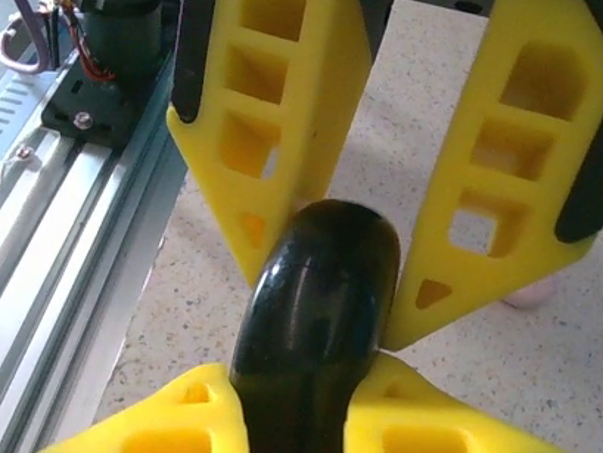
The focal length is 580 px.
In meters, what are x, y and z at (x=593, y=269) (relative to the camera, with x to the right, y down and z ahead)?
(0.231, 0.033, 0.464)

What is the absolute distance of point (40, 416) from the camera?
0.331 meters

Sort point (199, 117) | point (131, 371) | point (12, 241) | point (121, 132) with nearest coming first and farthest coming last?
point (199, 117), point (131, 371), point (12, 241), point (121, 132)

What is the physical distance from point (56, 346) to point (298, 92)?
31.6cm

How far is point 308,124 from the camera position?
3.68 inches

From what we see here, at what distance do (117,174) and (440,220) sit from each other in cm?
37.7

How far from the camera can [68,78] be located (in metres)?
0.457

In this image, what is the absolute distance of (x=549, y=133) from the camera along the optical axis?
0.083 metres

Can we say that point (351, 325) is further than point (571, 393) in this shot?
No

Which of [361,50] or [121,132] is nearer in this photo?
[361,50]

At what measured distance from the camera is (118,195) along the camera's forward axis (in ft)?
1.378

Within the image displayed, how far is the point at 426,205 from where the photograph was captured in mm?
90

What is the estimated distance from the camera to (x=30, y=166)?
1.367 ft

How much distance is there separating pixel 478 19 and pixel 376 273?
629 mm

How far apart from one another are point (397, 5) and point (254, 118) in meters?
0.586

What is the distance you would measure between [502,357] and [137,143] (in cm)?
31.2

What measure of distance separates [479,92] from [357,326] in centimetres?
3.8

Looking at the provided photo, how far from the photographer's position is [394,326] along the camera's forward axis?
0.317 feet

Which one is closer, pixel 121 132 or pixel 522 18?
pixel 522 18

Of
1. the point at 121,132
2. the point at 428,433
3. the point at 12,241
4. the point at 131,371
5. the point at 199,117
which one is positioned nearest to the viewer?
the point at 428,433

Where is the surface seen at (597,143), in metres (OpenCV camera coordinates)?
(0.042, -0.012, 0.082)

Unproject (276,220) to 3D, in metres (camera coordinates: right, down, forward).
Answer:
(-0.004, -0.001, 0.098)

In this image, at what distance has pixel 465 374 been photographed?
39.2cm
